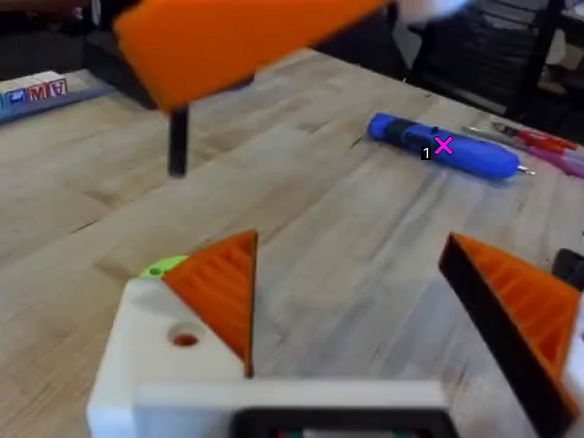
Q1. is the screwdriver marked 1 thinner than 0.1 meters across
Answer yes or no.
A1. Yes

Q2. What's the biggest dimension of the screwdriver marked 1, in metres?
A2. 0.21 meters

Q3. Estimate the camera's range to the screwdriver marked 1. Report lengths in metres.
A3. 0.61 meters

